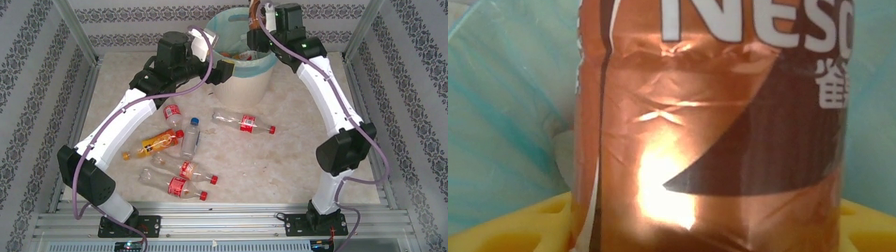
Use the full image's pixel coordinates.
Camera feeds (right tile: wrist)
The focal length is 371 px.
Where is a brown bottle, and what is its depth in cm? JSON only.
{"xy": [715, 105], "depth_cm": 5.5}
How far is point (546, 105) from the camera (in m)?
0.262
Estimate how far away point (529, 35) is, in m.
0.236
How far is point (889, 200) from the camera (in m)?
0.180
